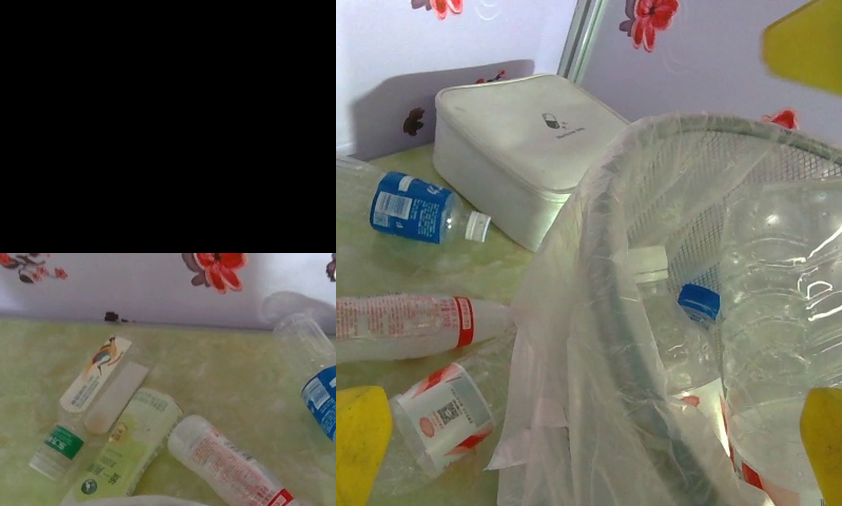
Quick one: depth of the yellowish bottle at 117,448? Reply in plain English.
The range from the camera to the yellowish bottle at 117,448 is 17.1 in.
At what distance from the camera does pixel 304,335 appear? Reply in plain English.
The distance from the camera to pixel 304,335 is 18.0 in.
Tell me if the red-banded bottle at 235,472 is beyond 30 in from the camera. True or false?
False.
What depth would a depth sensor at the camera report for pixel 104,432? Reply in plain English.
The depth of pixel 104,432 is 20.7 in.
Quick one: pixel 286,266 or pixel 0,299, which is farther out from the camera? Reply in plain English.
Of the two, pixel 0,299 and pixel 286,266, the farther is pixel 0,299.
I want the depth gap: how far behind pixel 299,477 is pixel 95,444? Reply in plain English.
Depth-wise, pixel 95,444 exceeds pixel 299,477 by 4.1 in.
I'd like the distance from the camera to pixel 234,298. Reply in plain English.
Along the camera's viewing axis, pixel 234,298 is 21.9 in out.
